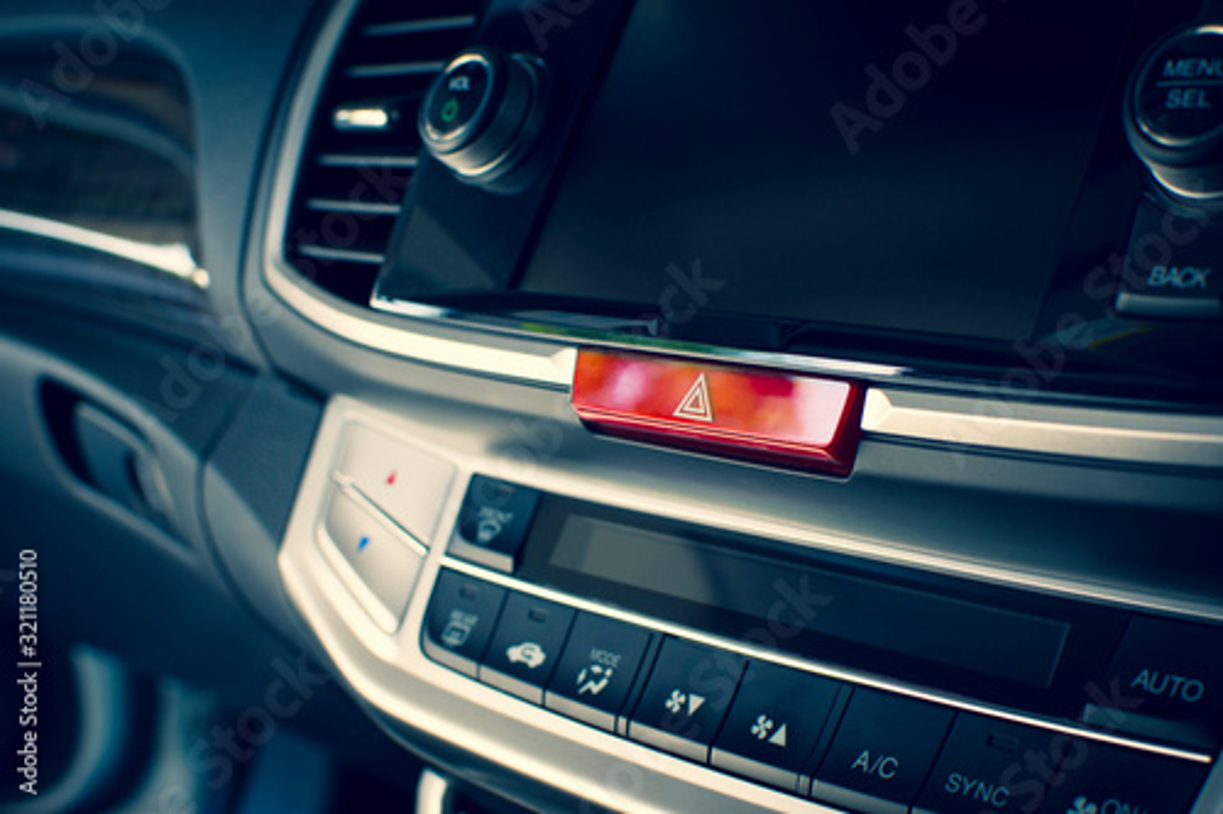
Estimate the real-world distance between the a/c button at column 881, row 754 and the spot at pixel column 695, row 331. (in m) No need to be exact. Leave out the unit.
=> 0.09
Ranking the dashboard display screen at column 803, row 600 and the push button at column 373, row 558 by distance from the camera, which comes out farther?
=> push button
Let me know the depth of the a/c button at column 881, row 754. (in m) No need to be exact. Leave out the unit.
=> 0.29
which of the spot at pixel column 695, row 331 and the spot at pixel column 399, row 350 does the camera see from farther away
=> spot at pixel column 399, row 350
